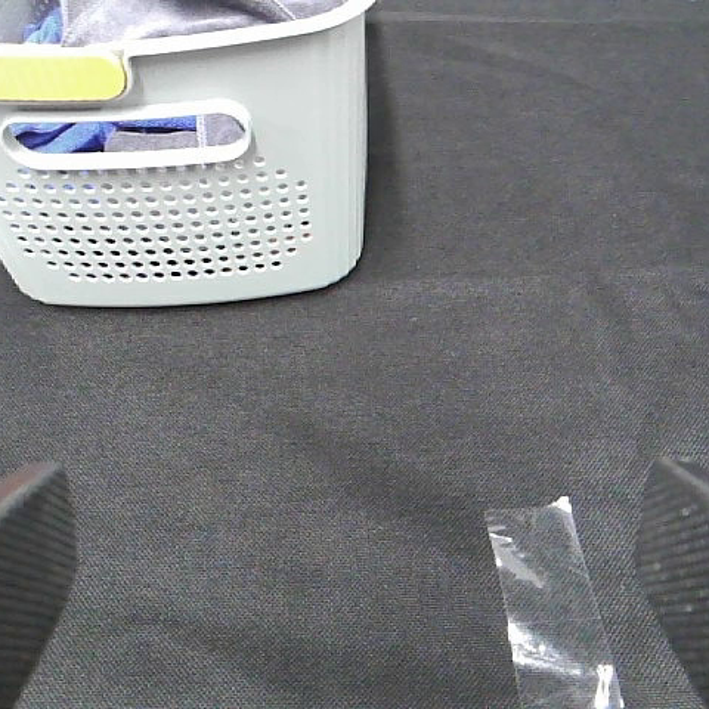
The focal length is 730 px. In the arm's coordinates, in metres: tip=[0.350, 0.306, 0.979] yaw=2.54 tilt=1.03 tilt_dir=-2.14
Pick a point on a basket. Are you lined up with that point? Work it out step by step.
Basket: at (185, 222)
Where the gripper would land if lowered straight down: below the picture
Offset right in the picture ≈ -0.100 m
Offset up in the picture ≈ 0.245 m
Picture right, in the arm's axes = (cos(yaw), sin(yaw)) = (cos(2.54), sin(2.54)) = (-0.824, 0.566)
Picture up, in the arm's axes = (-sin(yaw), cos(yaw)) = (-0.566, -0.824)
Move = offset right · picture right + offset up · picture up = -0.100 · (-0.824, 0.566) + 0.245 · (-0.566, -0.824) = (-0.056, -0.258) m
New position = tip + move = (0.350, 0.306) + (-0.056, -0.258) = (0.294, 0.048) m
Length of the move = √((-0.056)² + (-0.258)²) = 0.264 m
Lined up (within 0.02 m)? 0.264 ≥ 0.02, so no
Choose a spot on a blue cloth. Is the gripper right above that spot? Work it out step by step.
Blue cloth: at (96, 133)
Where the gripper would land if lowered straight down: below the picture
Offset right in the picture ≈ -0.181 m
Offset up in the picture ≈ 0.354 m
Picture right, in the arm's axes = (cos(yaw), sin(yaw)) = (cos(2.54), sin(2.54)) = (-0.824, 0.566)
Picture up, in the arm's axes = (-sin(yaw), cos(yaw)) = (-0.566, -0.824)
Move = offset right · picture right + offset up · picture up = -0.181 · (-0.824, 0.566) + 0.354 · (-0.566, -0.824) = (-0.051, -0.394) m
New position = tip + move = (0.350, 0.306) + (-0.051, -0.394) = (0.299, -0.088) m
Length of the move = √((-0.051)² + (-0.394)²) = 0.397 m
Lined up (within 0.02 m)? 0.397 ≥ 0.02, so no
